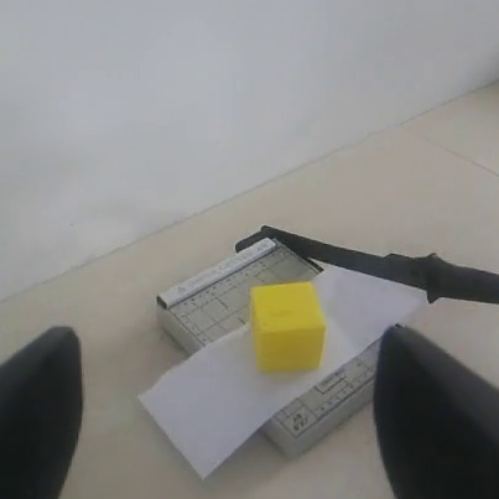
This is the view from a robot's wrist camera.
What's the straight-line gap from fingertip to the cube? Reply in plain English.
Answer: The separation between the fingertips and the cube measures 44.8 cm.
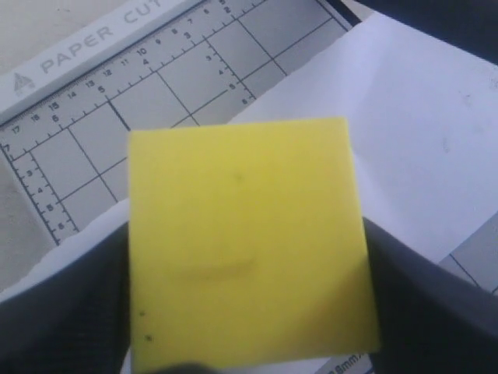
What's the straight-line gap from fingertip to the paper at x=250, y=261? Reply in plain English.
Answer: The separation between the fingertips and the paper at x=250, y=261 measures 3.0 cm.
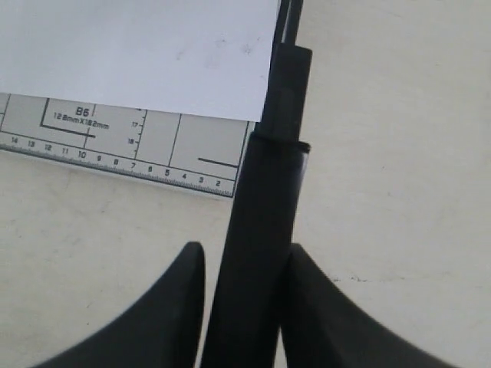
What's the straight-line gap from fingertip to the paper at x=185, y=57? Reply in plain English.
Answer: The separation between the fingertips and the paper measures 14.6 cm.
